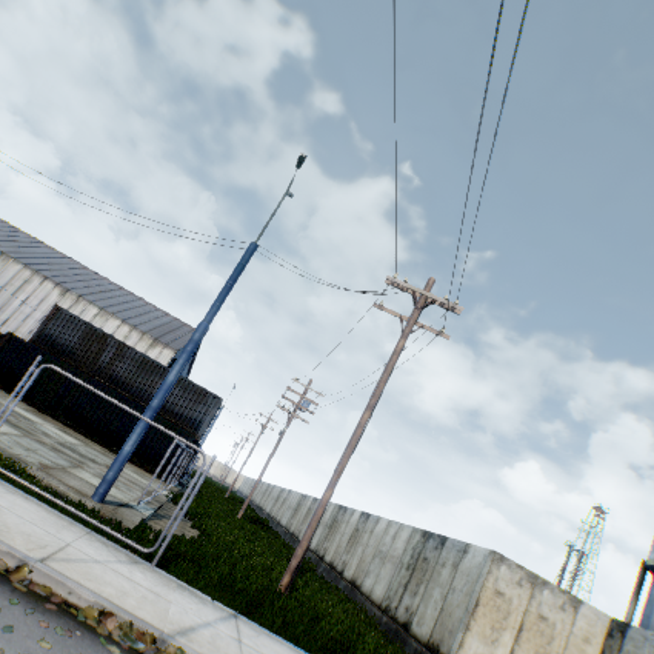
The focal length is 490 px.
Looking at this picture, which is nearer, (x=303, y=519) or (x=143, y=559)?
(x=143, y=559)

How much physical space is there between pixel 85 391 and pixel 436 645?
2196cm

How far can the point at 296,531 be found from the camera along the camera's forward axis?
32491mm

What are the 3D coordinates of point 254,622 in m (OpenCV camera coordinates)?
(-1.37, 5.53, 8.72)

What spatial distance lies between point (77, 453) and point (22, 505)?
1128 centimetres

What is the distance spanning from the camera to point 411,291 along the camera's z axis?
15038 millimetres

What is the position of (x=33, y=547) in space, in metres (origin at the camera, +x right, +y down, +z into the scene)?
(-3.84, 2.89, 5.85)

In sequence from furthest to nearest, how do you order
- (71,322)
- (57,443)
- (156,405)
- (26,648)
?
(71,322) → (57,443) → (156,405) → (26,648)

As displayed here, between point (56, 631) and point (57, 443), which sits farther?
point (57, 443)

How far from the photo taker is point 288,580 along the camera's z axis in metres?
11.7

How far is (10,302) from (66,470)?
48.3 metres

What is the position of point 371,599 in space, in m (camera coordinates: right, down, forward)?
(1.50, 9.73, 17.14)

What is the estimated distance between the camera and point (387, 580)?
1690 centimetres

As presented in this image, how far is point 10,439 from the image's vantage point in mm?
12331

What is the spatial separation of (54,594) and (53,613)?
43 centimetres

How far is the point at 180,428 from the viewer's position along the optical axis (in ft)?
88.6

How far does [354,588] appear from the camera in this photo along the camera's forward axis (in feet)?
62.0

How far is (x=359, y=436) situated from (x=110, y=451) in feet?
60.4

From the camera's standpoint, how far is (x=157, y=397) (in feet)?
38.7

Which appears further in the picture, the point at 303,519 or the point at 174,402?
the point at 303,519

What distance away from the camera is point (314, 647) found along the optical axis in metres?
9.29

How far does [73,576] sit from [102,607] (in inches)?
23.5

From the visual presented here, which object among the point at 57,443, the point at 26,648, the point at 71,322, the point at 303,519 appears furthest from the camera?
the point at 303,519
